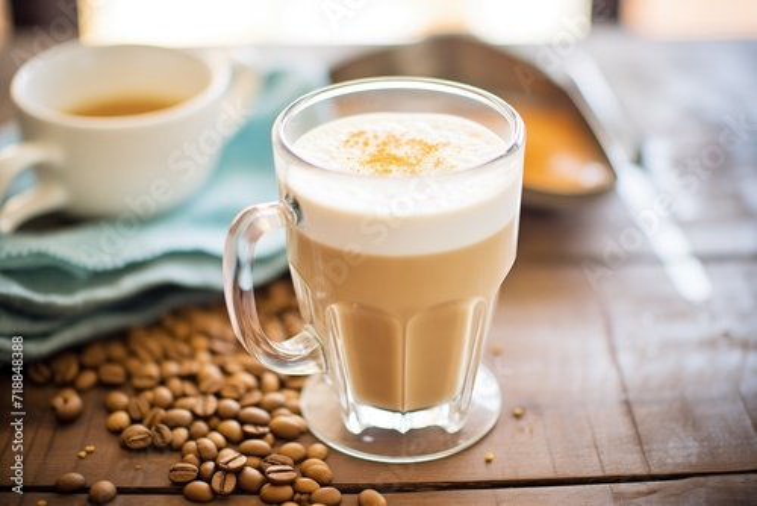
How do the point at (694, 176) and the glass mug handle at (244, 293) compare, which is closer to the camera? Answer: glass mug handle at (244, 293)
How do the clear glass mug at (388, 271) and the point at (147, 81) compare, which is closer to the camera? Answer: clear glass mug at (388, 271)
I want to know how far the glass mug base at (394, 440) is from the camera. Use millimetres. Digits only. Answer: 566
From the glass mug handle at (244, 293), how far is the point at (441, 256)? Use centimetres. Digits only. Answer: 7.6
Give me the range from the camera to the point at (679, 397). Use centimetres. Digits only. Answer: 58.3
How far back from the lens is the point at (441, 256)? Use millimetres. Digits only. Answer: 527
